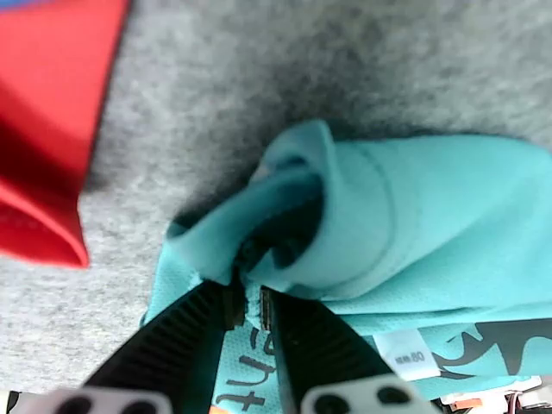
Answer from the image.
Find the depth of the teal shirt at (x=414, y=223).
About 82 mm
Compared with the surface at (x=118, y=258), is the red shirt at (x=53, y=129) farther from the camera? Yes or no?
No
how far the teal shirt at (x=414, y=223) from the red shirt at (x=53, y=129)
About 71 mm
Which object, the surface at (x=458, y=247) or the surface at (x=132, y=128), has more distance to the camera?
The surface at (x=458, y=247)
What is the distance between the camera and the surface at (x=128, y=210)?
About 94 mm
When you look at this photo, can you tell me which of the two, the surface at (x=461, y=354) or the surface at (x=143, y=233), is positioned farther away from the camera that took it?
The surface at (x=461, y=354)
At what distance from the camera does the surface at (x=506, y=25) appear?
About 62 mm
